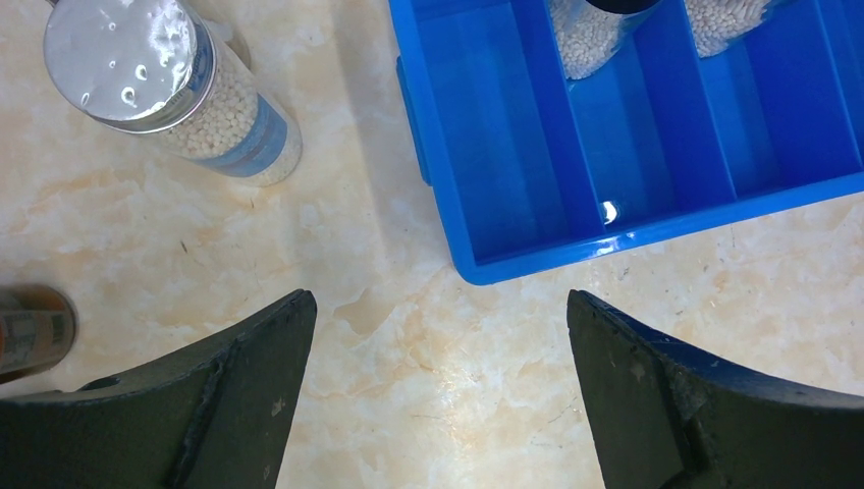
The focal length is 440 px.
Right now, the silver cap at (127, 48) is 148 millimeters from the gripper tips.
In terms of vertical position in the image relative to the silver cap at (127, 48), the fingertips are further down.
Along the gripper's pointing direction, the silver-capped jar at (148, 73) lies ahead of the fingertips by 72 millimeters.
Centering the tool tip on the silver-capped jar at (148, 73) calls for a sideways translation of 109 millimeters left.
